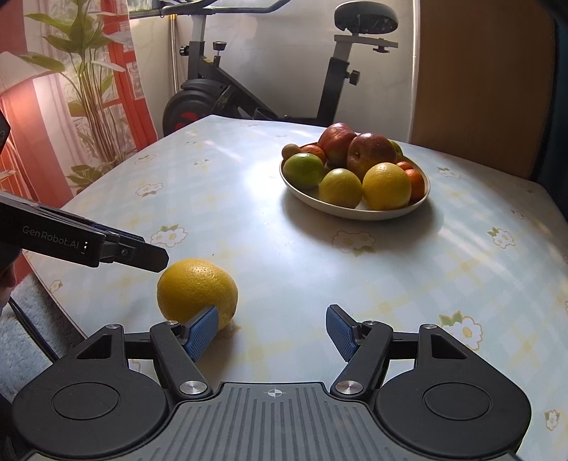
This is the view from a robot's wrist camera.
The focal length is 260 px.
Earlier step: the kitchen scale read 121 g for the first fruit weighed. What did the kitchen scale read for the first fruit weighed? 121 g
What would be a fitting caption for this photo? Robot gripper at a fruit table
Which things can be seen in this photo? Gripper, table, bowl of fruit, loose yellow-orange fruit, exercise bike, patterned curtain
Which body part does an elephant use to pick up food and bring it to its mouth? An elephant uses its trunk to pick up food.
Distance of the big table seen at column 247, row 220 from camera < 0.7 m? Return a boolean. true
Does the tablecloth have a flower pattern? Yes, it does.
